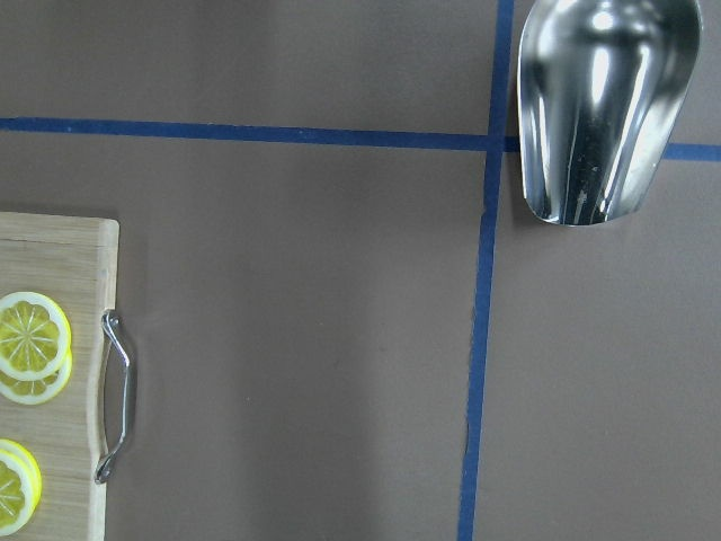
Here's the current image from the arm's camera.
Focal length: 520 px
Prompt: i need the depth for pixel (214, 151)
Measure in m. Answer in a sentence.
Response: Seen from the camera, pixel (214, 151) lies at a depth of 0.350 metres.

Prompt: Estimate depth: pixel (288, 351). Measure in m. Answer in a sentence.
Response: The distance between the lens and pixel (288, 351) is 0.351 metres.

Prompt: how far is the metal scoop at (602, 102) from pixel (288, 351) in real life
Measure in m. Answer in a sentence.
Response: The straight-line distance between pixel (288, 351) and the metal scoop at (602, 102) is 0.247 metres.

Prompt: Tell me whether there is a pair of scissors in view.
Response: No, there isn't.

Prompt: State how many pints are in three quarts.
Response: There are six pints in three quarts.

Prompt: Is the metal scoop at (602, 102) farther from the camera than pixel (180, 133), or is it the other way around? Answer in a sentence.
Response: Of the metal scoop at (602, 102) and pixel (180, 133), the camera is farther from pixel (180, 133).

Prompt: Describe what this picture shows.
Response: A shiny metal scoop and part of a wooden board with a metal handle and lemon slices on it are on a grey-brown surface marked with blue lines.

